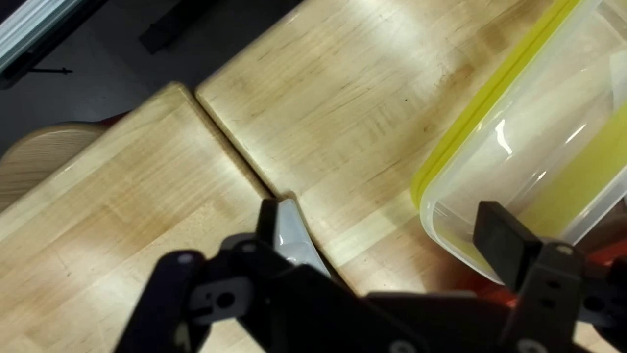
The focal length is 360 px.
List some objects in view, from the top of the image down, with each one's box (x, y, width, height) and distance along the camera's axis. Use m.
1. clear plastic container: [412, 0, 215, 281]; 0.317 m
2. wooden stool: [0, 123, 107, 89]; 0.634 m

